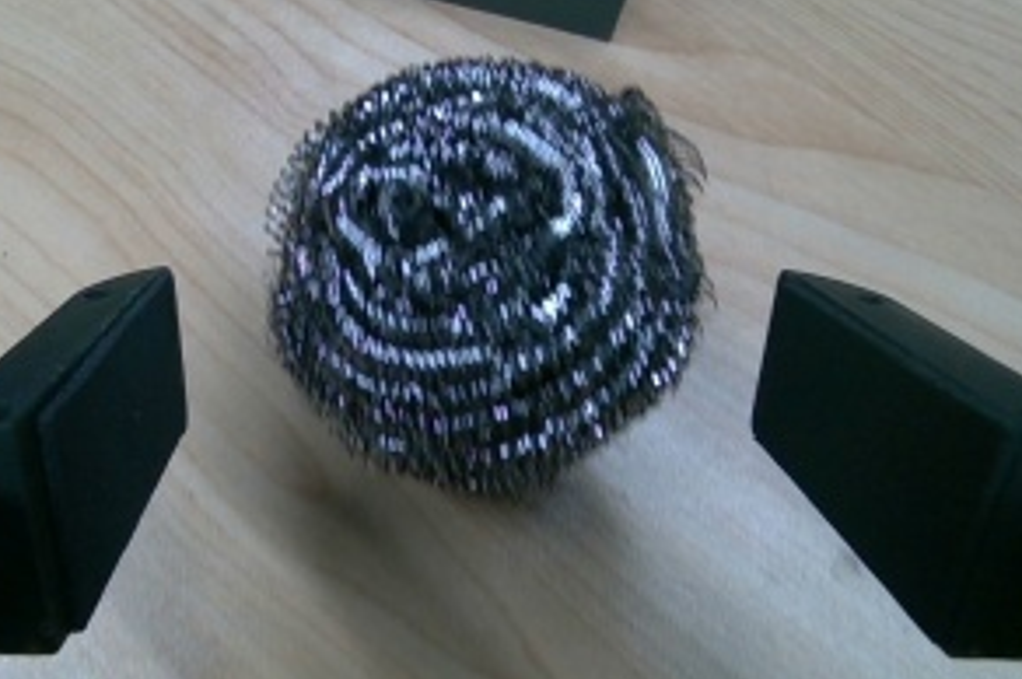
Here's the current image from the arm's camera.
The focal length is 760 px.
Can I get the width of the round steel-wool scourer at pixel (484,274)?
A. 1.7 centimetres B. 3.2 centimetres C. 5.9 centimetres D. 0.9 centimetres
C
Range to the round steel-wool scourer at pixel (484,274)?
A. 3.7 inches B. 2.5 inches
A
